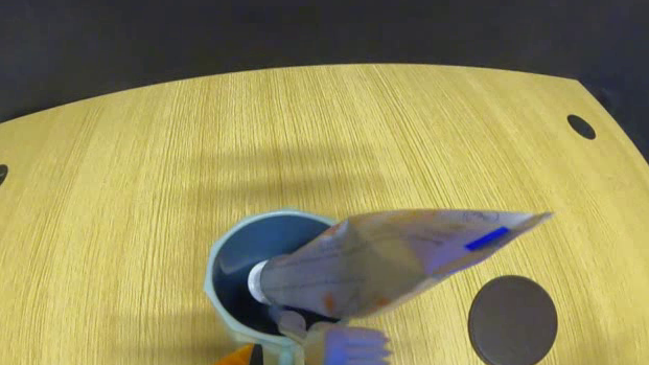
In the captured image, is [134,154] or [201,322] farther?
[134,154]

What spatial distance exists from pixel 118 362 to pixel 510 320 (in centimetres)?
35.8

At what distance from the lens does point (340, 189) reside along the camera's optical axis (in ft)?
1.102

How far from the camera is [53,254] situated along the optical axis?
0.860 ft

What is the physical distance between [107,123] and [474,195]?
0.470 meters

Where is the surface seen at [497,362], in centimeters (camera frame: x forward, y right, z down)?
(23.0, 16.4, 17.6)

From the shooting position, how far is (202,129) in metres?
0.378

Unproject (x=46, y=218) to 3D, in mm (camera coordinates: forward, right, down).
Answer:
(287, -320, 41)

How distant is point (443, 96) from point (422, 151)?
0.432 feet

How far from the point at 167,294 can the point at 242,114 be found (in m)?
0.253

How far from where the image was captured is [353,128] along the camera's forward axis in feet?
1.283

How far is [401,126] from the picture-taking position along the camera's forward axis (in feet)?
1.313

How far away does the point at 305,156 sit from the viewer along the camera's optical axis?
36.0cm

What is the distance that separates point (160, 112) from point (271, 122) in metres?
0.152

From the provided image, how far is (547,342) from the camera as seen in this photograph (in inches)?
9.35

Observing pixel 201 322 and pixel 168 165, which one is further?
pixel 168 165

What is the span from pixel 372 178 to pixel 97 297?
0.308 metres

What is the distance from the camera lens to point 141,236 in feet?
0.944

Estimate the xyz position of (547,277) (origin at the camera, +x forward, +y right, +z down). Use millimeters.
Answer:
(284, 240, 106)

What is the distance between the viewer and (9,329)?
0.651 feet
